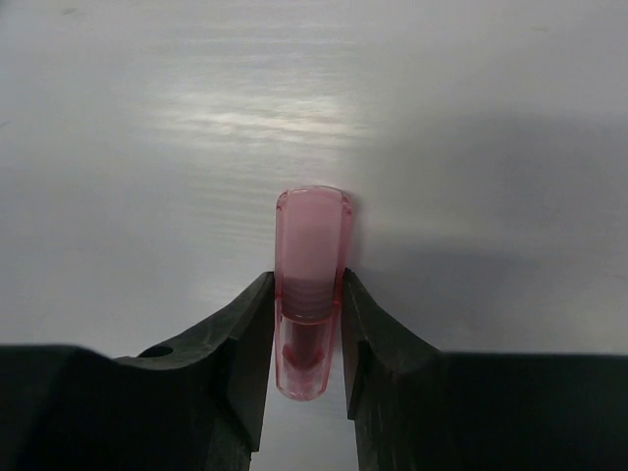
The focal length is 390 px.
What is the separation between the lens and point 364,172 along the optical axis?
0.456 ft

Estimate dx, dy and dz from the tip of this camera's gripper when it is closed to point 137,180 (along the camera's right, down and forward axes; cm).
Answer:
(-6.8, -4.0, 0.4)

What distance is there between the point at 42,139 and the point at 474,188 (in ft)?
0.56

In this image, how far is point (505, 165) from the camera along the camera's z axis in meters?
0.13

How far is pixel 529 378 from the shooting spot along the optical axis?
0.106 feet

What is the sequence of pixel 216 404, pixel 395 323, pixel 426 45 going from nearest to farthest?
1. pixel 216 404
2. pixel 395 323
3. pixel 426 45

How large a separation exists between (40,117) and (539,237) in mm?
197

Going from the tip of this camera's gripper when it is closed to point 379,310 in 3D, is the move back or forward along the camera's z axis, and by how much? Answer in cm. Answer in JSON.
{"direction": "back", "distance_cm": 4.6}

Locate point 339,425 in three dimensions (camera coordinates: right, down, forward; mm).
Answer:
(7, 81, 162)

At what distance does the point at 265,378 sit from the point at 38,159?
0.432 ft

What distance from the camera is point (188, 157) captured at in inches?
5.82

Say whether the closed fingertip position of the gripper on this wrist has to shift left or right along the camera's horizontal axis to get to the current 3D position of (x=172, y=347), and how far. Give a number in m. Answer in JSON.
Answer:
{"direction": "left", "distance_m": 0.024}

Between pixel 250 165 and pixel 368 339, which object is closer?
pixel 368 339

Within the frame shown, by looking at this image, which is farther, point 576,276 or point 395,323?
point 576,276

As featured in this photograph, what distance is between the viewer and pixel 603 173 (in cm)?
12.7

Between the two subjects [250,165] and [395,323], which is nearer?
[395,323]

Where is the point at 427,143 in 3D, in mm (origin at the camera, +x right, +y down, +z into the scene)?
(36, -31, 134)

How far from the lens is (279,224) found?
141 millimetres

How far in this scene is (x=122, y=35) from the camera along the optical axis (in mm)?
142

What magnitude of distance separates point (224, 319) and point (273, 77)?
88 mm

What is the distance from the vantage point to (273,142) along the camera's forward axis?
5.58 inches

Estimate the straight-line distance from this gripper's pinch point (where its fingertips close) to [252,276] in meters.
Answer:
0.02

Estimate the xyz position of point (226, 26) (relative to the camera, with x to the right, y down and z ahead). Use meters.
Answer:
(-0.034, -0.073, 0.136)

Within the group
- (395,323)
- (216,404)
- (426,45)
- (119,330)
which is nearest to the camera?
(216,404)

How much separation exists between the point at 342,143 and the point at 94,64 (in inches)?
3.95

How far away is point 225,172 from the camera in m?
0.15
